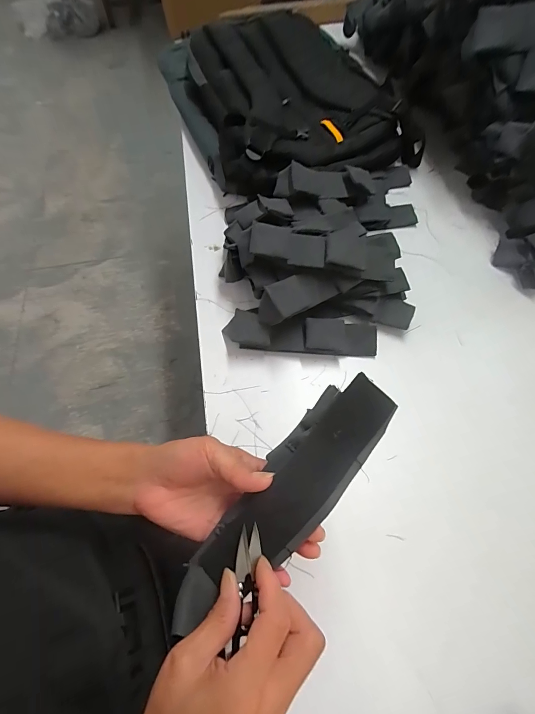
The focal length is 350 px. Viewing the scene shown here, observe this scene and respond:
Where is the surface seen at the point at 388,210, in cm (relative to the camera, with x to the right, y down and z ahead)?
(19.9, -24.2, 58.6)

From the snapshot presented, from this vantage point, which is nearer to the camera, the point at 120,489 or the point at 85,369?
the point at 120,489

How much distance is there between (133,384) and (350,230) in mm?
1095

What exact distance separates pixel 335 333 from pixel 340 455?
0.239 m

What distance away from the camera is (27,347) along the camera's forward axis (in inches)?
58.34

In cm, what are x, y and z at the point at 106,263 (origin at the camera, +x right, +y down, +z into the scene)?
(-79.3, -45.5, 169.2)

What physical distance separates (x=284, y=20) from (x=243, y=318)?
0.715 m

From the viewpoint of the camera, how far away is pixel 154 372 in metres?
1.345

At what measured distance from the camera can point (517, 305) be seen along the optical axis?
1.687 ft

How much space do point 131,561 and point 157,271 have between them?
4.734 ft

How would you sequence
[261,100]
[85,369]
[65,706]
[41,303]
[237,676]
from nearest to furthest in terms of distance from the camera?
[237,676] → [65,706] → [261,100] → [85,369] → [41,303]

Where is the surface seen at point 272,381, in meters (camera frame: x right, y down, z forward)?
(0.006, 0.032, 0.458)

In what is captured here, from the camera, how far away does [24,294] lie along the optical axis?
165.5 cm

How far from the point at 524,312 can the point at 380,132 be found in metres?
0.370

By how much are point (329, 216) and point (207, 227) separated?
0.201 meters

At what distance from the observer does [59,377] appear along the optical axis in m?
1.392

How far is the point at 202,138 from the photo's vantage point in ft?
2.355

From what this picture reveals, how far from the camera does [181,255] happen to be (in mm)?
1591

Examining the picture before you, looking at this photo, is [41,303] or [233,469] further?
[41,303]

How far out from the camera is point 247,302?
512mm

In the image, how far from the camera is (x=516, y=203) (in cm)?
54.6

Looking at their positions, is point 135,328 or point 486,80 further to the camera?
point 135,328

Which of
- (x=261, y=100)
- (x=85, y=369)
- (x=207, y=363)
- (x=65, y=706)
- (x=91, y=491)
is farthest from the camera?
(x=85, y=369)
